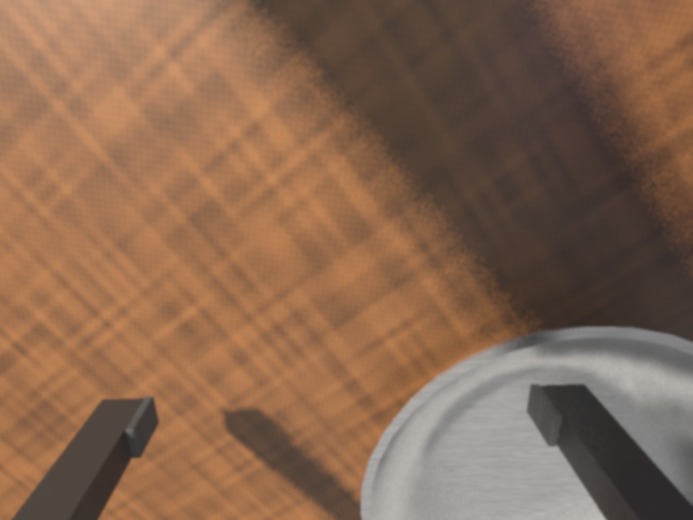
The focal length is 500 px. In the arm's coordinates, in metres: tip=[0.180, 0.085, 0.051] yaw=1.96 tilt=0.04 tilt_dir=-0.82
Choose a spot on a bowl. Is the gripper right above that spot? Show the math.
Bowl: pixel (515, 495)
Where the gripper would land: (342, 352)
Error right in the image ~ 0.064 m
Error up in the image ~ -0.061 m
Image right, in the arm's axes = (cos(yaw), sin(yaw)) = (cos(1.96), sin(1.96)) = (-0.379, 0.925)
Image up, in the arm's axes = (-sin(yaw), cos(yaw)) = (-0.925, -0.379)
Move = error right * image right + error up * image up = 0.064 * (-0.379, 0.925) + (-0.061) * (-0.925, -0.379) = (0.032, 0.082) m
Target = tip + move = (0.180, 0.085) + (0.032, 0.082) = (0.212, 0.167) m
Length of the move = sqrt(0.032**2 + 0.082**2) = 0.088 m
Lined up (within 0.02 m)? 0.088 >= 0.02, so no
